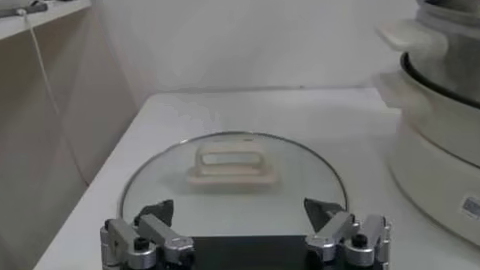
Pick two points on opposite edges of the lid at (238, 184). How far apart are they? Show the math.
Physical span ≈ 28.4 cm
Edges: (128, 184), (341, 184)
Span in the image = 341 − 128 = 213 px
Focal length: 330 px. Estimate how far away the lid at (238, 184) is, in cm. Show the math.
Depth = focal length × physical span ÷ span in the image = 330 × 28.4 ÷ 213 = 44.0 cm
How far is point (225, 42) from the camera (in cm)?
67.6
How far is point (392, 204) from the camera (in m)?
0.389
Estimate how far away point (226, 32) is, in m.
0.666
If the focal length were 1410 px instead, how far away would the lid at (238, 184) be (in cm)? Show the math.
Depth = focal length × physical span ÷ span in the image = 1410 × 28.4 ÷ 213 = 188.0 cm
